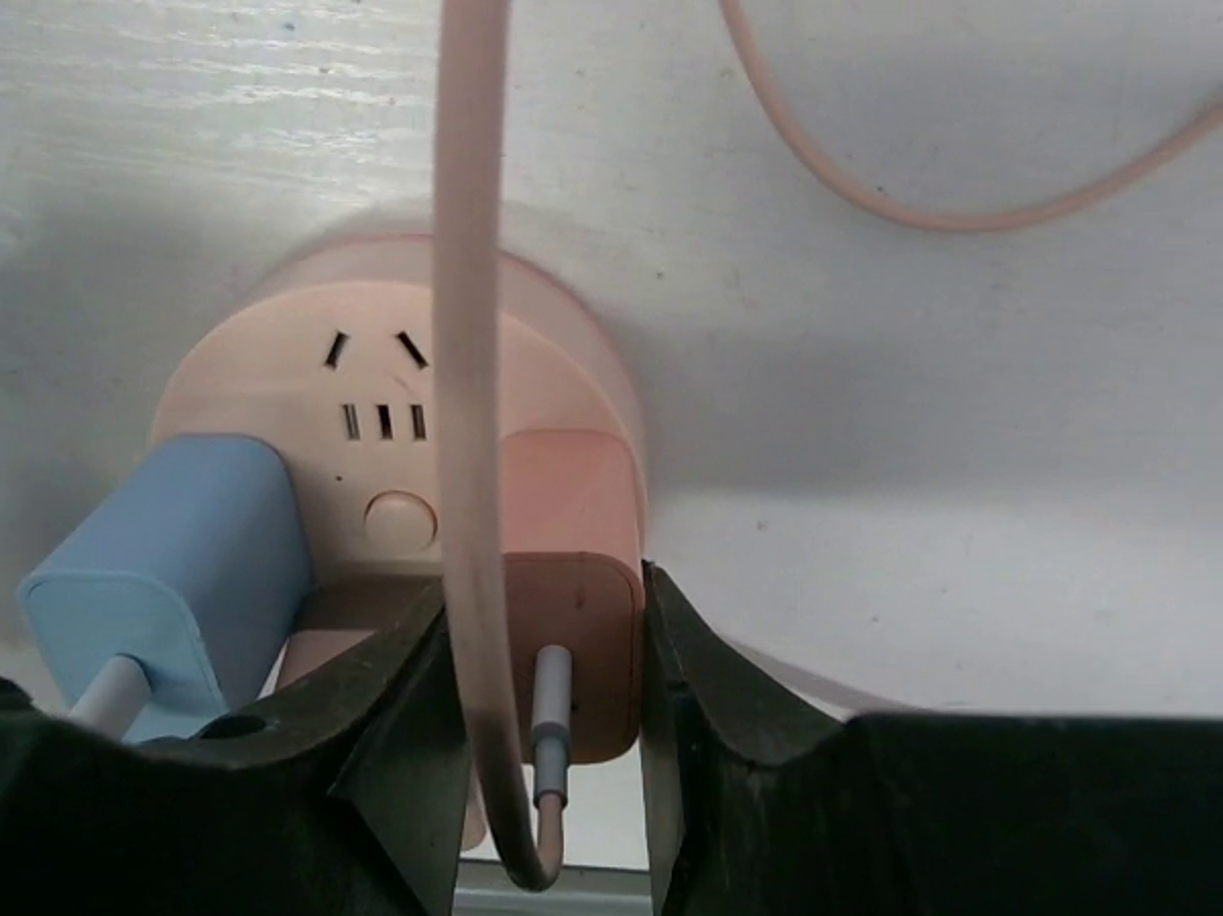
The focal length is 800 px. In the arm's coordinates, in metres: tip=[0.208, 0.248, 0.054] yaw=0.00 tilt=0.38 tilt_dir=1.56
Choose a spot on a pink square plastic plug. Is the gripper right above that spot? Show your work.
Pink square plastic plug: pixel (576, 581)
Where the gripper would land: (559, 583)
Gap right in the image: about 0.003 m
Gap up in the image: about 0.018 m
Image right, in the arm's axes = (cos(yaw), sin(yaw)) = (cos(0.00), sin(0.00)) = (1.000, 0.000)
Image up, in the arm's axes = (-sin(yaw), cos(yaw)) = (0.000, 1.000)
Move = gap right * image right + gap up * image up = 0.003 * (1.000, 0.000) + 0.018 * (0.000, 1.000) = (0.003, 0.018) m
Goal = tip + move = (0.208, 0.248) + (0.003, 0.018) = (0.211, 0.266) m
Length of the move = sqrt(0.003^2 + 0.018^2) = 0.018 m
Lined up (within 0.02 m)? 0.018 < 0.02, so yes
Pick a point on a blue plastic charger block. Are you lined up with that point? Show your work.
Blue plastic charger block: pixel (176, 568)
Where the gripper would land: (559, 583)
Gap right in the image: about -0.057 m
Gap up in the image: about 0.019 m
Image right, in the arm's axes = (cos(yaw), sin(yaw)) = (cos(0.00), sin(0.00)) = (1.000, 0.000)
Image up, in the arm's axes = (-sin(yaw), cos(yaw)) = (0.000, 1.000)
Move = gap right * image right + gap up * image up = -0.057 * (1.000, 0.000) + 0.019 * (0.000, 1.000) = (-0.057, 0.019) m
Goal = tip + move = (0.208, 0.248) + (-0.057, 0.019) = (0.151, 0.267) m
Length of the move = sqrt((-0.057)^2 + 0.019^2) = 0.060 m
Lined up (within 0.02 m)? 0.060 >= 0.02, so no
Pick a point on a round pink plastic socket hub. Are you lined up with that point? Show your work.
Round pink plastic socket hub: pixel (399, 375)
Where the gripper would land: (559, 583)
Gap right in the image: about -0.029 m
Gap up in the image: about 0.036 m
Image right, in the arm's axes = (cos(yaw), sin(yaw)) = (cos(0.00), sin(0.00)) = (1.000, 0.000)
Image up, in the arm's axes = (-sin(yaw), cos(yaw)) = (0.000, 1.000)
Move = gap right * image right + gap up * image up = -0.029 * (1.000, 0.000) + 0.036 * (0.000, 1.000) = (-0.029, 0.036) m
Goal = tip + move = (0.208, 0.248) + (-0.029, 0.036) = (0.179, 0.284) m
Length of the move = sqrt((-0.029)^2 + 0.036^2) = 0.046 m
Lined up (within 0.02 m)? 0.046 >= 0.02, so no
